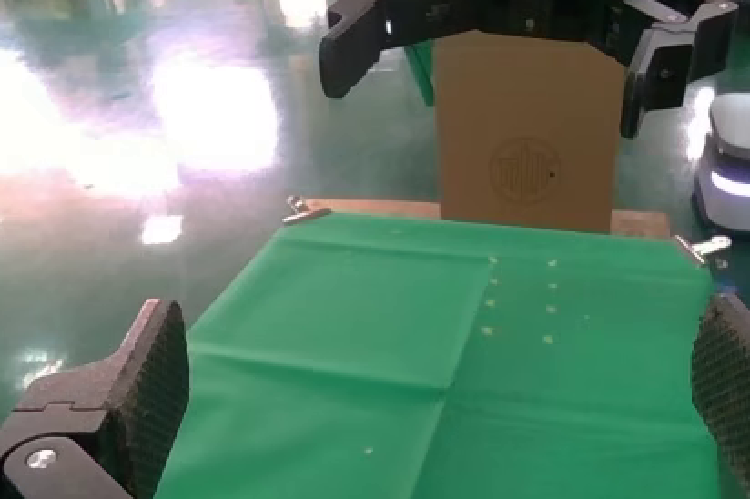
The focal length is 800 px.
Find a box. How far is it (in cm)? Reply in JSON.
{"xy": [528, 93], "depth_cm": 155.4}
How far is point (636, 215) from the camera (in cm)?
224.4
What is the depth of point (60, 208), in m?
2.74
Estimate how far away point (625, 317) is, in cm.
91.0
